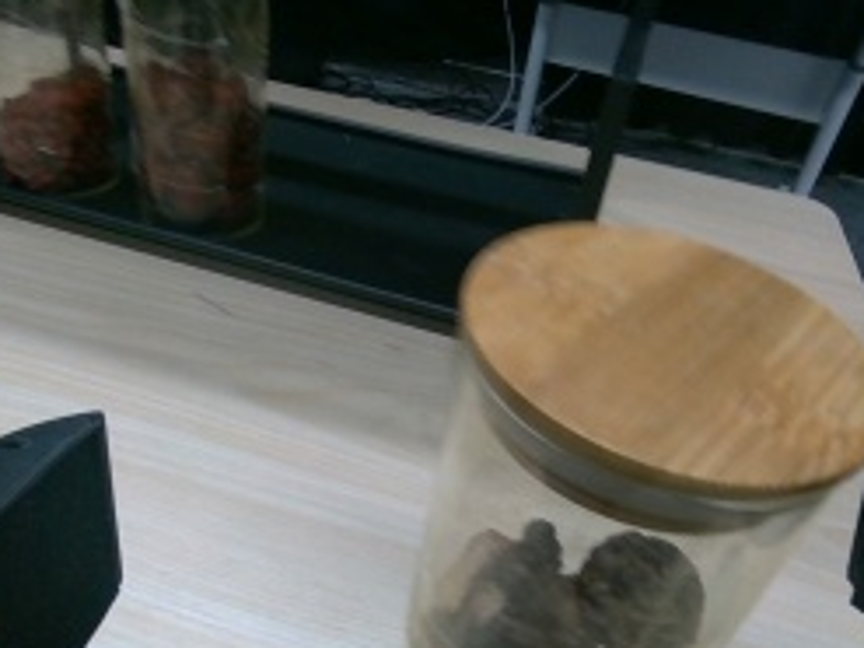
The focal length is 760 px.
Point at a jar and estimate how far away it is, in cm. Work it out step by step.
Position in the image: (194, 12)
Opposite edges: (131, 99), (264, 99)
Size in pixels = 264 − 131 = 133 px
Real size ≈ 6.2 cm
Distance from the camera = focal length × real size / size in pixels = 760 × 6.2 / 133 = 35.4 cm
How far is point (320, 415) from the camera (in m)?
0.32
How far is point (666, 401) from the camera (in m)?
0.12
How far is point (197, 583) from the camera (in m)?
0.25
